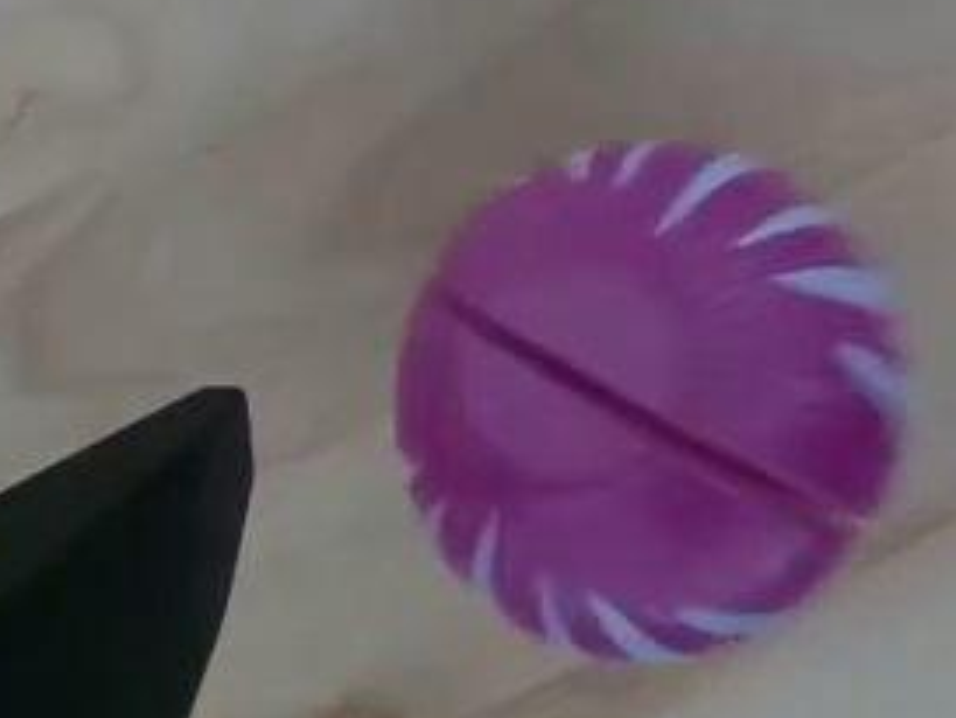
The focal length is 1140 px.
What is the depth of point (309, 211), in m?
0.144
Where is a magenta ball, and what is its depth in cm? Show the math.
Pixel: (649, 362)
Edge pixels: (651, 145), (651, 660)
Apparent size = 660 - 145 = 515 px
Real size ≈ 5.2 cm
Depth = focal length * real size / apparent size = 1140 * 5.2 / 515 = 11.5 cm
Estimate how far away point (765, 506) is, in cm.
10.7
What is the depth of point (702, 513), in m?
0.107
